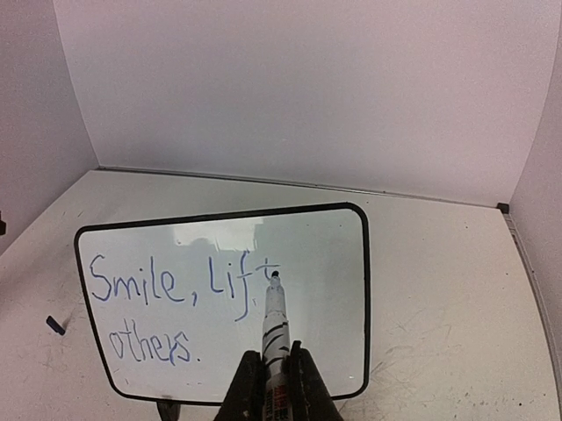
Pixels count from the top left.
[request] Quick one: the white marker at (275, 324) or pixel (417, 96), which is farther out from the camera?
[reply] pixel (417, 96)
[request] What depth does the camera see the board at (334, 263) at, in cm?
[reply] 26.8cm
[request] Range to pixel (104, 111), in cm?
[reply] 72.9cm
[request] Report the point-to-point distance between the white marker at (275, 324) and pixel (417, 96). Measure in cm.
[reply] 54.1cm
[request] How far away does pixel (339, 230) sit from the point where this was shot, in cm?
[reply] 26.6cm
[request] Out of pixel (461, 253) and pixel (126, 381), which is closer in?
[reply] pixel (126, 381)
